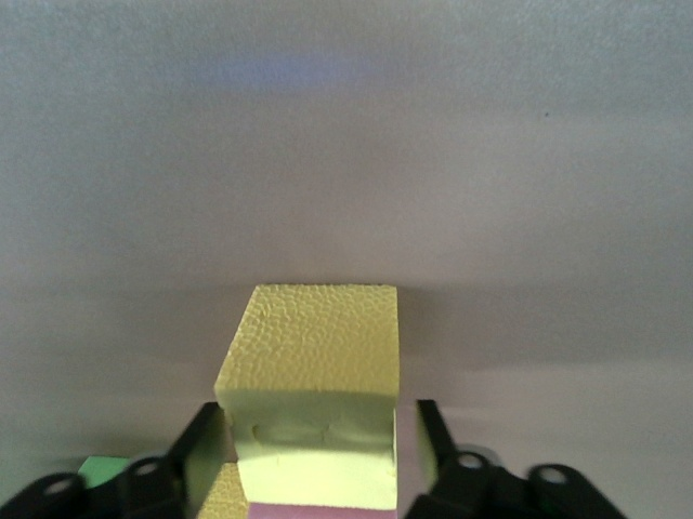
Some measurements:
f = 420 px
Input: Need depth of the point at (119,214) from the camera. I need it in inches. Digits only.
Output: 6.7
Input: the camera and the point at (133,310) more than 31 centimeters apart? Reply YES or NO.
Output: NO
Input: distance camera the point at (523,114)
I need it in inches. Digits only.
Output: 5.6
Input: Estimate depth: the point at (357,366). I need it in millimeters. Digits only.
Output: 140
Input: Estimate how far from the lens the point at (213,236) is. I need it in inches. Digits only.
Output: 6.8
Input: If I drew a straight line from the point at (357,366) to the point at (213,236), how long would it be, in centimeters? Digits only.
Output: 8.2
